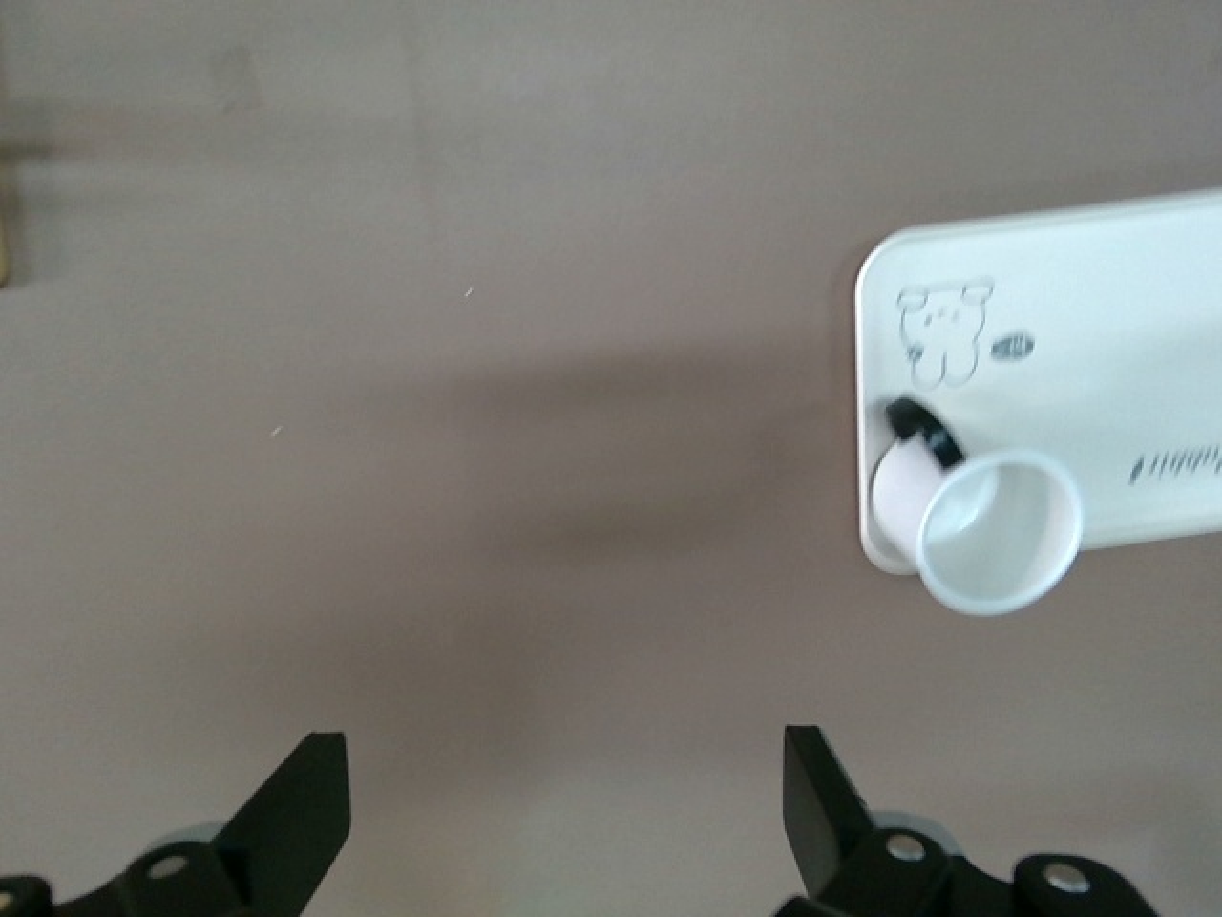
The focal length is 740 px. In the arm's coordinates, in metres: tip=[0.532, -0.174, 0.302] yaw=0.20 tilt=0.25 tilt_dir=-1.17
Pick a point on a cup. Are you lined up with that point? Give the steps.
Cup: at (986, 526)
Going straight down, the gripper lands at: (573, 408)
Gap right in the image ≈ 0.269 m
Gap up in the image ≈ -0.086 m
Image right, in the arm's axes = (cos(yaw), sin(yaw)) = (cos(0.20), sin(0.20)) = (0.980, 0.199)
Image up, in the arm's axes = (-sin(yaw), cos(yaw)) = (-0.199, 0.980)
Move = gap right × image right + gap up × image up = 0.269 × (0.980, 0.199) + (-0.086) × (-0.199, 0.980) = (0.281, -0.031) m
New position = tip + move = (0.532, -0.174) + (0.281, -0.031) = (0.813, -0.205) m
Length of the move = √(0.281² + (-0.031)²) = 0.283 m
Lined up (within 0.02 m)? 0.283 ≥ 0.02, so no
